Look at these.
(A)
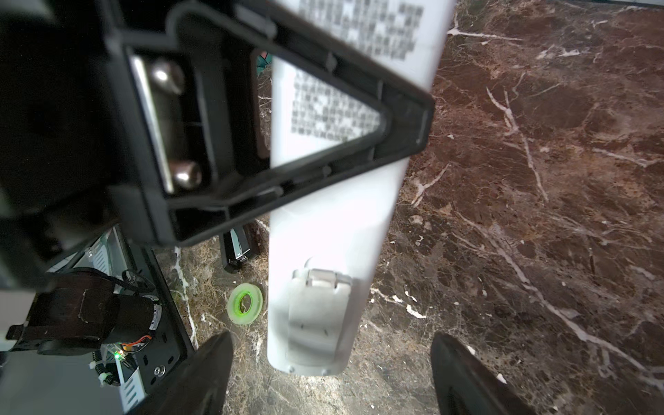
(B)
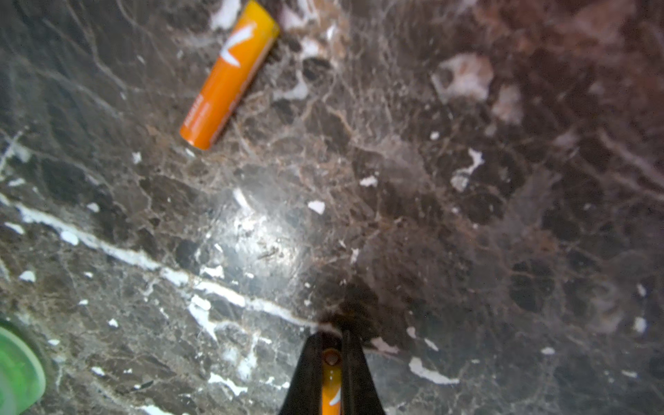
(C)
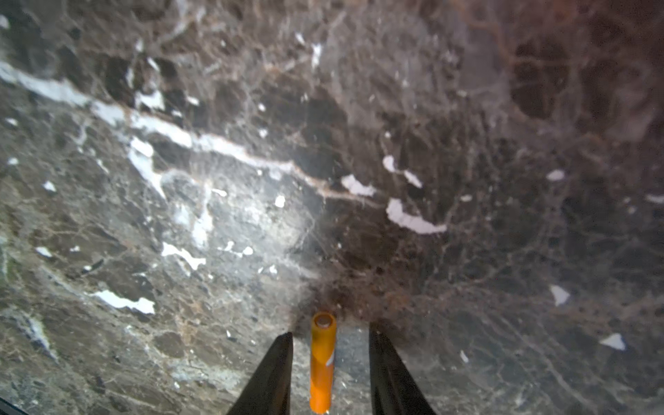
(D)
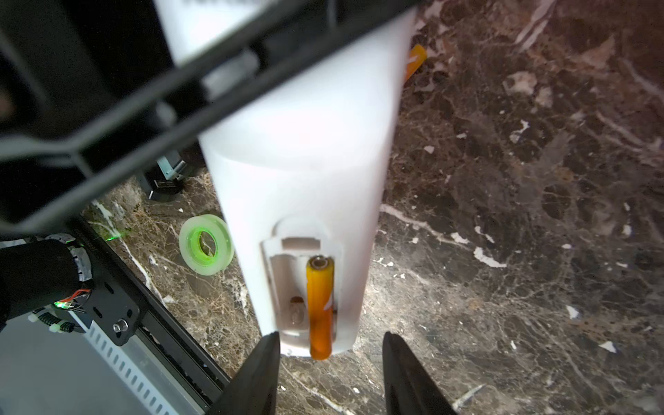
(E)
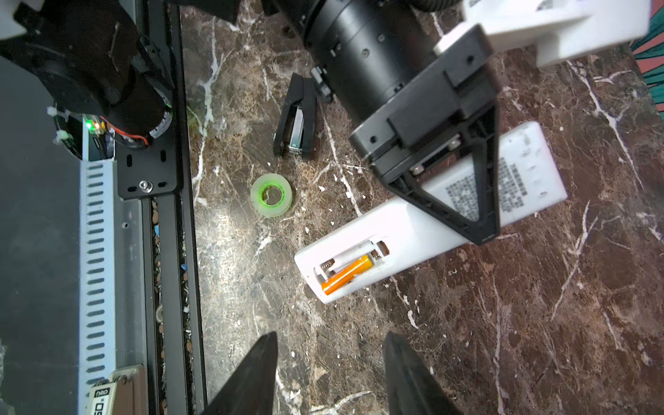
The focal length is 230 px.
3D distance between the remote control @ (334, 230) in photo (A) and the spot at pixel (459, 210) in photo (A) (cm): 24.5
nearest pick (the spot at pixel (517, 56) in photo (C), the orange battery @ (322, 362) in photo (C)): spot at pixel (517, 56) in photo (C)
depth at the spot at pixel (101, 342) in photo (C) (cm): 12.3
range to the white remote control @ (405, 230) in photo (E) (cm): 16.1
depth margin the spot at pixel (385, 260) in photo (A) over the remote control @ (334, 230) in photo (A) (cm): 20.0
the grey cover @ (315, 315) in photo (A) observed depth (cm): 10.6
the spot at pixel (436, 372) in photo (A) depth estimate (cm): 8.8
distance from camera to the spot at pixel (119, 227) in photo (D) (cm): 24.9
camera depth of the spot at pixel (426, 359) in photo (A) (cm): 23.7
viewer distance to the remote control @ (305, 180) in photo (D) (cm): 5.8
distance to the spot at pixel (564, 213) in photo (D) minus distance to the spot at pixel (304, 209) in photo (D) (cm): 7.8
